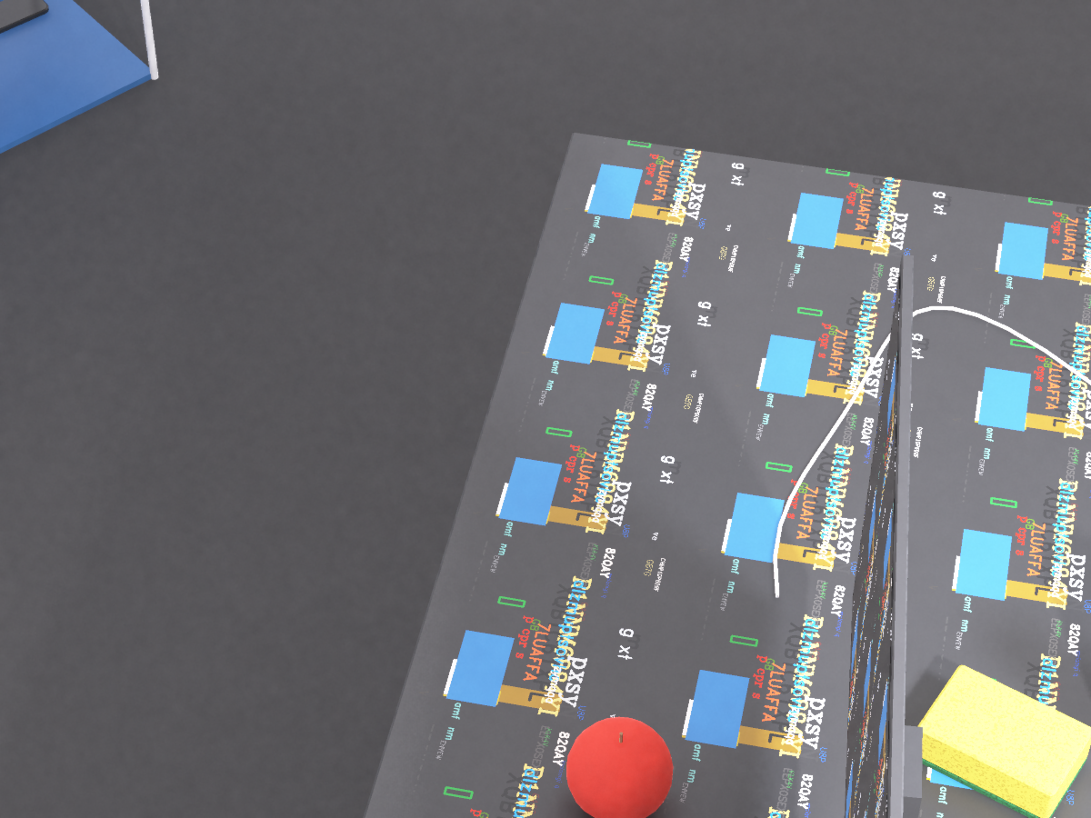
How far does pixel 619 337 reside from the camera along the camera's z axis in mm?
2328

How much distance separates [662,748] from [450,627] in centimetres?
23.4

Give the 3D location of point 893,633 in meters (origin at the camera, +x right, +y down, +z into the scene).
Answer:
(0.202, 0.131, 1.547)

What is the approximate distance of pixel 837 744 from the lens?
2.03 metres

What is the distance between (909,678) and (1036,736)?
0.410 ft

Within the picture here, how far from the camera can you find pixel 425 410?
10.355 feet

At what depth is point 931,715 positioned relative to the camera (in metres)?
2.00

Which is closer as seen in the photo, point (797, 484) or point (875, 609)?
point (875, 609)

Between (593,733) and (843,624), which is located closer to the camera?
(593,733)

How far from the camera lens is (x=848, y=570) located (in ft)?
7.06

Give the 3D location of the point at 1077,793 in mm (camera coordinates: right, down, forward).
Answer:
(401, 289, 2005)

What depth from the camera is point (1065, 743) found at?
1.99 m

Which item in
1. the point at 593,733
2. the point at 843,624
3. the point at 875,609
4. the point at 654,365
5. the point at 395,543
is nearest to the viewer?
the point at 875,609

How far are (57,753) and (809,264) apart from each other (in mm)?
996

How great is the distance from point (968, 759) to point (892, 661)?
47.9 cm

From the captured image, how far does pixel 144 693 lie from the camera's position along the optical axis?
113.00 inches

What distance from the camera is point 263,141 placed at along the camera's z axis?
3481mm

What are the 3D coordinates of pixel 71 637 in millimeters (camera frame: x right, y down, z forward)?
(-520, 251, 2922)

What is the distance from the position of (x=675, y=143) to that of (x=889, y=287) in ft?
3.75

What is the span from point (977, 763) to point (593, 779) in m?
0.29

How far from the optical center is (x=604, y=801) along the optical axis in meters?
1.94

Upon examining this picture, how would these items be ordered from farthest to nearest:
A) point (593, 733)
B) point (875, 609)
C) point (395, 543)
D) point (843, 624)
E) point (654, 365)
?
point (395, 543)
point (654, 365)
point (843, 624)
point (593, 733)
point (875, 609)

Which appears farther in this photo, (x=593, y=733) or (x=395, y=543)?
(x=395, y=543)
